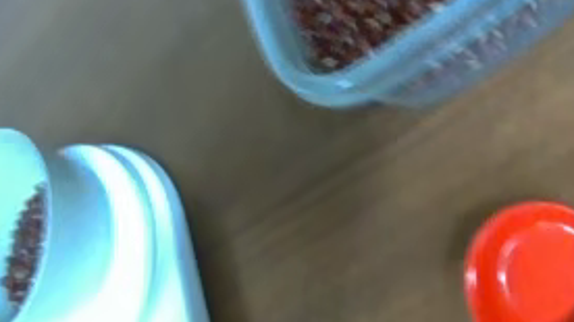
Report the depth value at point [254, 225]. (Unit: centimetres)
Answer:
38.1 centimeters
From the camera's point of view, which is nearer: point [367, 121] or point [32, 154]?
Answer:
point [367, 121]
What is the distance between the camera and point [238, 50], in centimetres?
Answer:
42.3 centimeters
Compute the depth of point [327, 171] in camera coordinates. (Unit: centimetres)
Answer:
35.6 centimeters
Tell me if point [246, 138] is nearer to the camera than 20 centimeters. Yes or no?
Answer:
no
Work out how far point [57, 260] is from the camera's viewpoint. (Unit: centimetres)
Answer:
35.5 centimeters
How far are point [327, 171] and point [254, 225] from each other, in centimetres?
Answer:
5.5 centimeters
